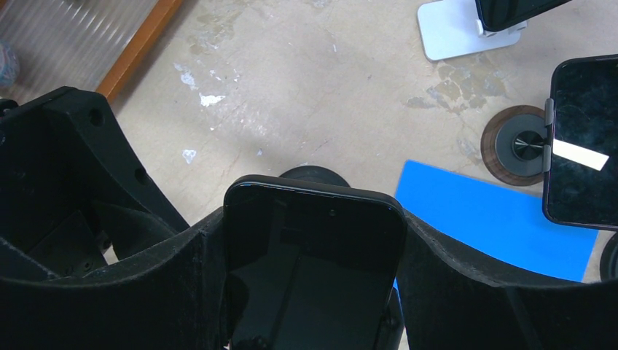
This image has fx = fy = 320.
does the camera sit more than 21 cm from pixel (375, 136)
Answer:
yes
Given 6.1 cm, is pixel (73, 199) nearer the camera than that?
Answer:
no
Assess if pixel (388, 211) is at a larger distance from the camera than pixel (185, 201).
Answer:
no
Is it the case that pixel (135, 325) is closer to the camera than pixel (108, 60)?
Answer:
yes
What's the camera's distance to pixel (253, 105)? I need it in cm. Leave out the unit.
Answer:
37.4
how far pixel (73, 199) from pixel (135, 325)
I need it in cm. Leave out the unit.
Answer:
10.8
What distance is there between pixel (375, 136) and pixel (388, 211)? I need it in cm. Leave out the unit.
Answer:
26.9
